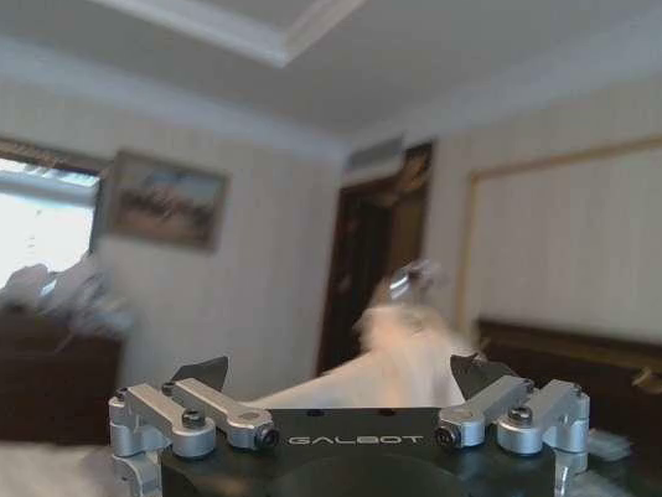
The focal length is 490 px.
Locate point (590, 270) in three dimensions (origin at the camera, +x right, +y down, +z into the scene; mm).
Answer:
(1095, 94, 2091)

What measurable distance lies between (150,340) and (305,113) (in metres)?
1.968

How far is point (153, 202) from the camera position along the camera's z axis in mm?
3382

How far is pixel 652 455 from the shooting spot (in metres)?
1.744

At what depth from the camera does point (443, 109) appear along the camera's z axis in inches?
122.25

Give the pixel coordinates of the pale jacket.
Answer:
(399, 361)

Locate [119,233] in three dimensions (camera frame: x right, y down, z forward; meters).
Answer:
(-1.434, -0.101, 3.267)

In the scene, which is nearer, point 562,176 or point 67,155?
point 562,176

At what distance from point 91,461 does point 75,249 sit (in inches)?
80.67

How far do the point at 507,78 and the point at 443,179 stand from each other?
65.4cm

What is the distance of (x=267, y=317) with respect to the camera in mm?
3789

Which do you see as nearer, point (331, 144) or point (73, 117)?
point (73, 117)

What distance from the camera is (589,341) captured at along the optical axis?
1991 mm

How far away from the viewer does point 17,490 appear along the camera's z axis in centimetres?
117.1

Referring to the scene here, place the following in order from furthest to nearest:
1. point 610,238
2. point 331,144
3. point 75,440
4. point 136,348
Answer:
point 331,144 → point 136,348 → point 75,440 → point 610,238

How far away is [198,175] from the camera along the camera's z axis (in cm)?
354.4

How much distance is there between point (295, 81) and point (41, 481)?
252.2 centimetres

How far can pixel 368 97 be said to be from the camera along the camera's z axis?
3.205 meters
